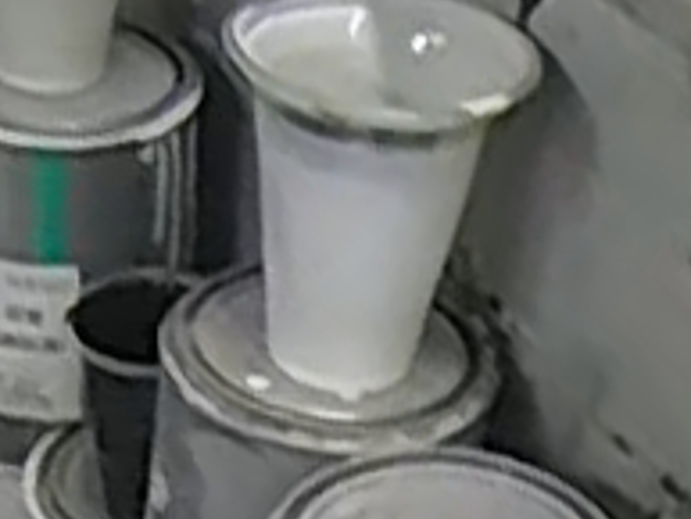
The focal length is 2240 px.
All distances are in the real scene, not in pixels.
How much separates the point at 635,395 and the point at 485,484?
0.06 m

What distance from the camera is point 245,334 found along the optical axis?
0.73m

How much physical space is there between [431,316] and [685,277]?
0.10m

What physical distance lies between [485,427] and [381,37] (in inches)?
5.06

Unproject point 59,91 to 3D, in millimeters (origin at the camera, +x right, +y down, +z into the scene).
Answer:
(-112, -66, 872)

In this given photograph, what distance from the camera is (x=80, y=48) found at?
0.87 meters

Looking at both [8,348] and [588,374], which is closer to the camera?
[588,374]

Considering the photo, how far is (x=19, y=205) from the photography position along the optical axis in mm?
850

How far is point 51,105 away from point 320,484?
10.79 inches

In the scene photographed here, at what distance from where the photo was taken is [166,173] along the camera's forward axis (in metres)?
0.86

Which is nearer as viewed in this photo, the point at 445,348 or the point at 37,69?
the point at 445,348

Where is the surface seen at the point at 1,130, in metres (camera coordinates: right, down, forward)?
(-0.130, -0.049, 0.843)

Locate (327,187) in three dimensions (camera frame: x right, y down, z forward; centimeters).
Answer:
(-0.5, -2.1, 65.4)

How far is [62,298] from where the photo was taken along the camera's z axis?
0.84 m

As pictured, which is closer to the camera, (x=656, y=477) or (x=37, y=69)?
(x=656, y=477)

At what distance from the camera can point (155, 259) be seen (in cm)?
85.6

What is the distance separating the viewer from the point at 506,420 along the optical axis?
745 millimetres

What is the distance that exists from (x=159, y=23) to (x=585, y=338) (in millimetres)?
268

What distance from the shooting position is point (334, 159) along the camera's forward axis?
64.7 centimetres

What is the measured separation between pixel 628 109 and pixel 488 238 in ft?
0.31

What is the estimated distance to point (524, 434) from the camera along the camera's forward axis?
0.75 m
